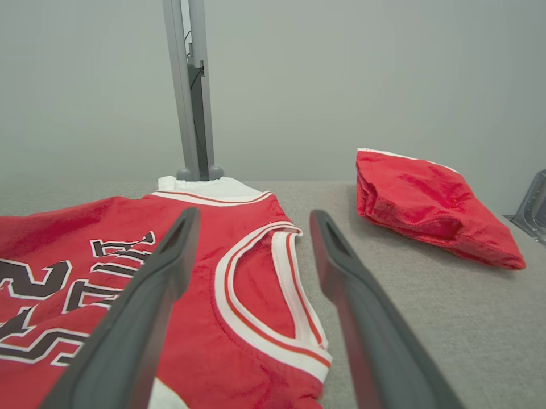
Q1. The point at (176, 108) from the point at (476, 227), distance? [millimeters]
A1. 627

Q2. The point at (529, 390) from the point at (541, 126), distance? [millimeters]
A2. 872

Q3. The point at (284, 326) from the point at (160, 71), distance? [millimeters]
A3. 621

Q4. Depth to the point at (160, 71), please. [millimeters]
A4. 607

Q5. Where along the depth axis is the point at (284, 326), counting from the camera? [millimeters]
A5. 199

